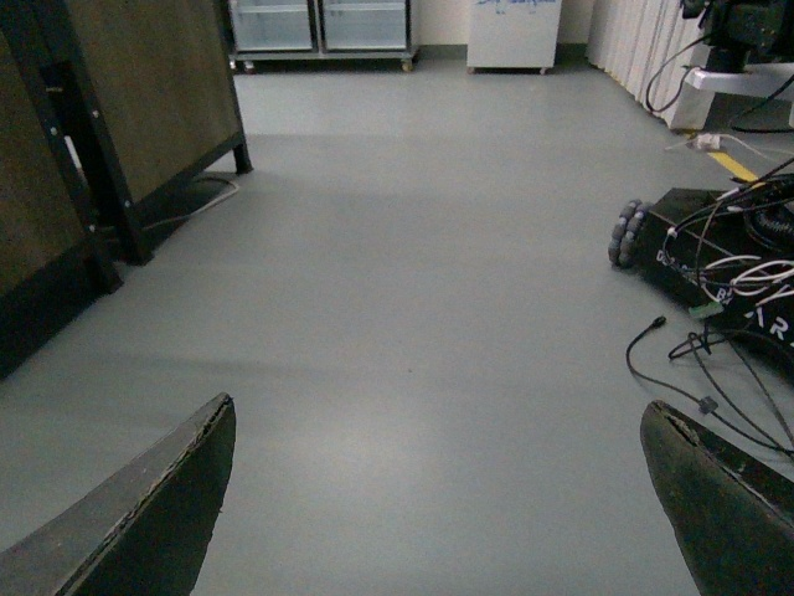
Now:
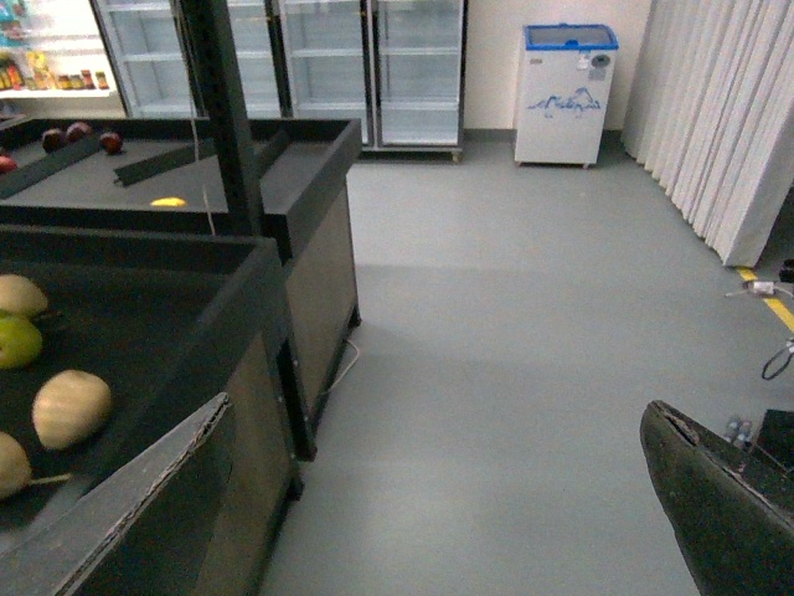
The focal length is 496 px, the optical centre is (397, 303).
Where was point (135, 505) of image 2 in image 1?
on the gripper
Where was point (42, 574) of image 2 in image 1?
on the gripper
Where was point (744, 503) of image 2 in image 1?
on the gripper
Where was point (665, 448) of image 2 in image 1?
on the gripper
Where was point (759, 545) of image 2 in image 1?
on the gripper
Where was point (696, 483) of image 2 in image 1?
on the gripper
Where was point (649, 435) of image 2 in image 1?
on the gripper
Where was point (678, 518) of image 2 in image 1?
on the gripper
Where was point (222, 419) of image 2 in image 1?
on the gripper
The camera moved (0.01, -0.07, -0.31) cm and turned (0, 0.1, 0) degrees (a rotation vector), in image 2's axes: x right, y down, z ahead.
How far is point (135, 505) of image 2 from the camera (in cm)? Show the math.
In image 1: it moves with the camera, so can't triangulate
Depth: about 6.8 cm
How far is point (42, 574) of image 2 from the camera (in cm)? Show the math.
In image 1: it moves with the camera, so can't triangulate
Depth: about 5.8 cm
